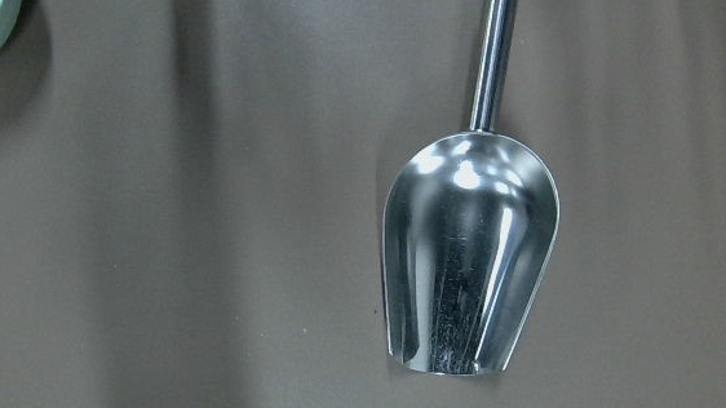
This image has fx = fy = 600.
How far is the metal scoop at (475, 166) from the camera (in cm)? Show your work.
Physical size ≈ 7.8 cm
Endpoints: (424, 148), (558, 197)
Size in pixels = √((558 − 424)² + (197 − 148)²) = 143 px
Depth = focal length × physical size / size in pixels = 600 × 7.8 / 143 = 32.7 cm
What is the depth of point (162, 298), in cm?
37.2
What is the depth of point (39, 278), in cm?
37.3
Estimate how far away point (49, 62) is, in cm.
37.3
